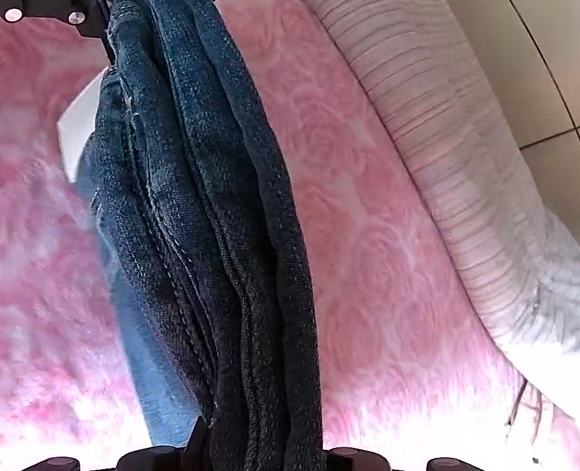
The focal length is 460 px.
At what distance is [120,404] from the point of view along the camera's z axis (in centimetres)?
30.5

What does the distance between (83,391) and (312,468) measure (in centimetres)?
25.8

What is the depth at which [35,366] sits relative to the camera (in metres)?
0.27

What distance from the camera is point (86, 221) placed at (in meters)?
0.33

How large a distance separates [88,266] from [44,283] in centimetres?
3.8

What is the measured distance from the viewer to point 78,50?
0.38 m

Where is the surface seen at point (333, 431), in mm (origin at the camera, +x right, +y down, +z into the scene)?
(49, 205, 461)

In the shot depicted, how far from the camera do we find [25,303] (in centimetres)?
27.9

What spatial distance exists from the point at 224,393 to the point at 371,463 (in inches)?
1.40

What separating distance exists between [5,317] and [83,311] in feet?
0.20

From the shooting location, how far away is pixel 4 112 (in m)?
0.31

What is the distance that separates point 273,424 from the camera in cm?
9.2

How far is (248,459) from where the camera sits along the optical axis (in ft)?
0.30

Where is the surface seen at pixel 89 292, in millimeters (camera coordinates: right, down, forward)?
(-147, 38, 318)

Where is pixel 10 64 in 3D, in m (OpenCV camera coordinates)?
(-0.226, -0.157, 0.324)

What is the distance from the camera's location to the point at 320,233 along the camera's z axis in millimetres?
546
